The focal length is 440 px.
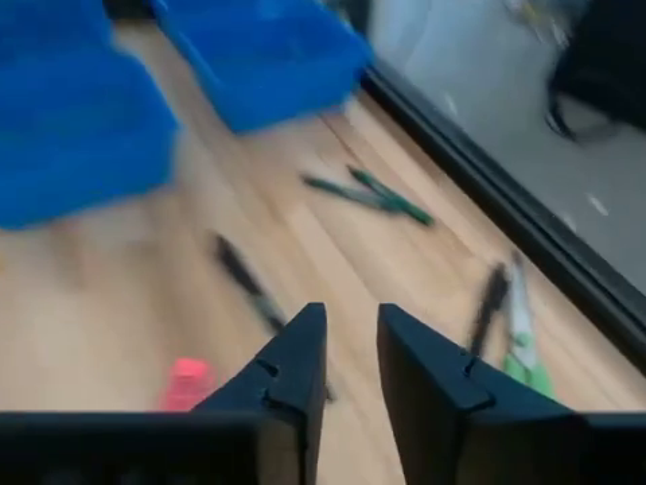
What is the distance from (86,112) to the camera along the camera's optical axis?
0.387m

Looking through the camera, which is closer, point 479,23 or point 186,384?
point 186,384

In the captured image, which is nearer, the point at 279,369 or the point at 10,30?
the point at 279,369

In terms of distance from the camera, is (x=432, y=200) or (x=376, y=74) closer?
(x=432, y=200)

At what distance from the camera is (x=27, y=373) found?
0.252m

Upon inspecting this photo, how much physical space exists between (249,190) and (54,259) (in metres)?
0.151

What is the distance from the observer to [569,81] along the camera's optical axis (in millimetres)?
1969

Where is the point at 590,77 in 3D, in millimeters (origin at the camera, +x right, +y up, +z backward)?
(1157, 715, -1908)

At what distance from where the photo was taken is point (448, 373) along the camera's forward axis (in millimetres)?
71

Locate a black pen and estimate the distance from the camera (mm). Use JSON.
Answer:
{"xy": [245, 282], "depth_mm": 303}

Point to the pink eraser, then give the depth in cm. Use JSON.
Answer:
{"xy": [186, 384], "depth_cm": 25.3}

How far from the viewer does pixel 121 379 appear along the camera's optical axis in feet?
0.839

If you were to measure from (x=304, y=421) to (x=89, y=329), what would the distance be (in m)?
0.258

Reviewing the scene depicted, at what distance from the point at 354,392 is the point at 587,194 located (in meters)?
1.755

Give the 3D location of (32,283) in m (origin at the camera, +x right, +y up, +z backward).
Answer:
(-0.196, -0.028, -0.288)

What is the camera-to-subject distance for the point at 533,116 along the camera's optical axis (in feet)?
6.475

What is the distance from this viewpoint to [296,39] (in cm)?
47.0

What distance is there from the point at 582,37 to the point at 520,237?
195.4 centimetres

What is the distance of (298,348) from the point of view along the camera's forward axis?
7.8cm
